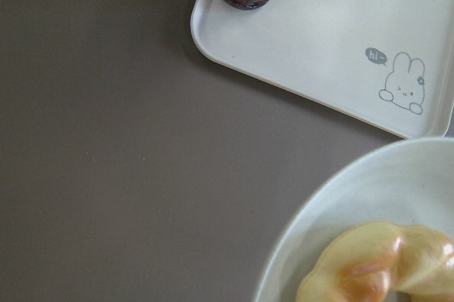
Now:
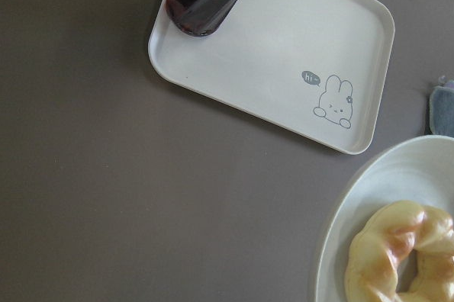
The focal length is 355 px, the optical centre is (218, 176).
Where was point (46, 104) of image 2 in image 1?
[79, 89]
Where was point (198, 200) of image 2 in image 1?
[245, 198]
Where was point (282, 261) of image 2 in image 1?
hidden
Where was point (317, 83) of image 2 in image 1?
[384, 62]
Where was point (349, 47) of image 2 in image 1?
[421, 20]
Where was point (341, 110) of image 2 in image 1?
[411, 94]
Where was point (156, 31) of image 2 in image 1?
[199, 5]
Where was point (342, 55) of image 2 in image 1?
[412, 29]
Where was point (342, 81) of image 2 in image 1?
[412, 59]
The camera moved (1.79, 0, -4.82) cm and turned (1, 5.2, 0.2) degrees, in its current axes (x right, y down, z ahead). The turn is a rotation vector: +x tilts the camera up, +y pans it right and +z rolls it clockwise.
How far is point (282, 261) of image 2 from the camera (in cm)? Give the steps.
Same point in image 1: hidden, so can't triangulate
Depth by eye ~ 42.6 cm
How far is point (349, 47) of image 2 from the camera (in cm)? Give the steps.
Same point in image 1: (421, 20)
Lens distortion: small
With the camera's turn undone = (421, 20) rotated by (-1, -5.2, -0.2) degrees = (378, 34)
Shift in x = 378 - 349 = 29 px
Pixels from centre = 378 - 218 = 160 px
Depth = (focal length * move right - pixels from centre * move ahead) / shift = (355 * 1.79 - 160 * (-4.82)) / 29 = (635.45 - (-771.2)) / 29 = 1406.65 / 29 = 48.5 cm
